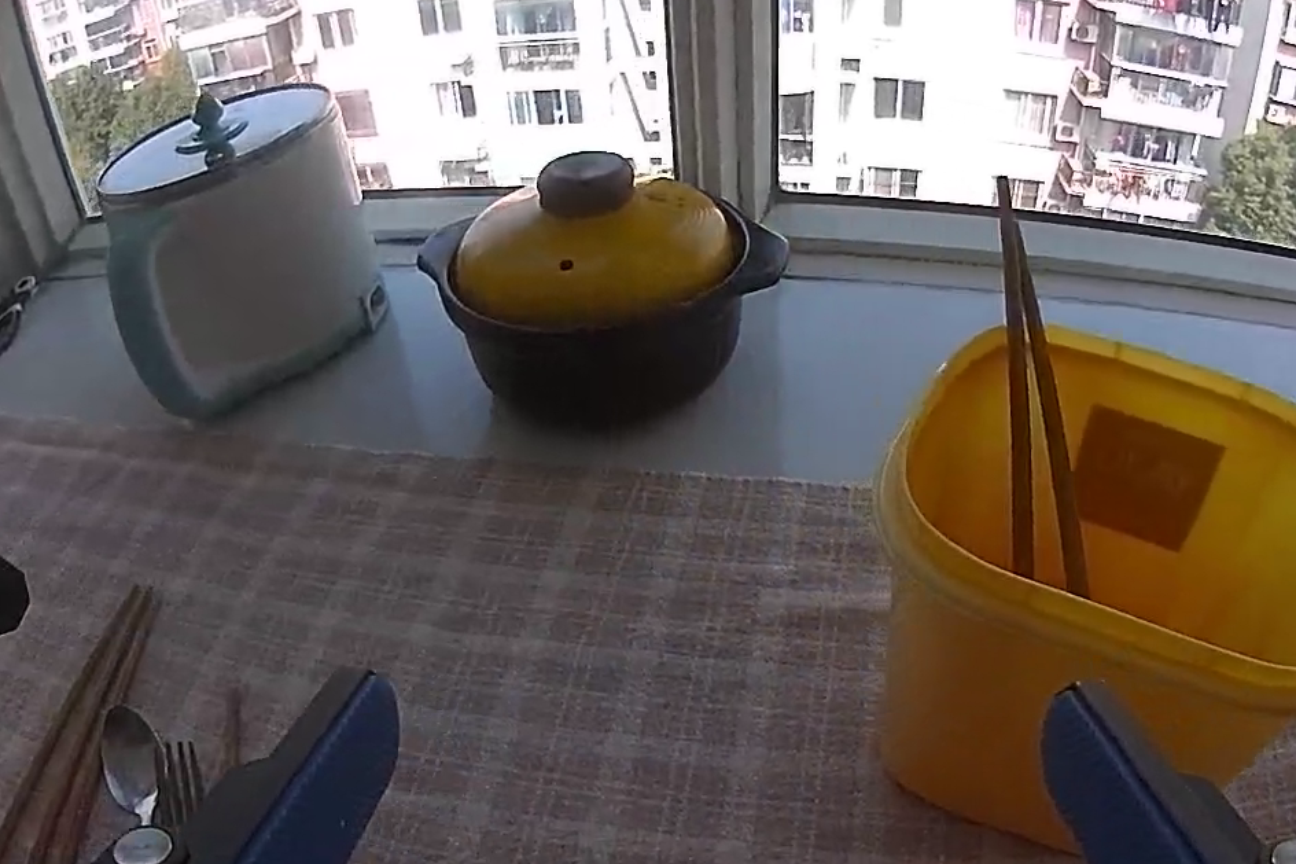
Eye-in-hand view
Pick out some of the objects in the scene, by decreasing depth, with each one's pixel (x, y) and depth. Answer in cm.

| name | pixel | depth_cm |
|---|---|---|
| white ceramic pot | [242, 252] | 41.4 |
| black pot with yellow lid | [591, 293] | 38.2 |
| metal spoon | [129, 749] | 28.3 |
| metal fork | [181, 787] | 27.3 |

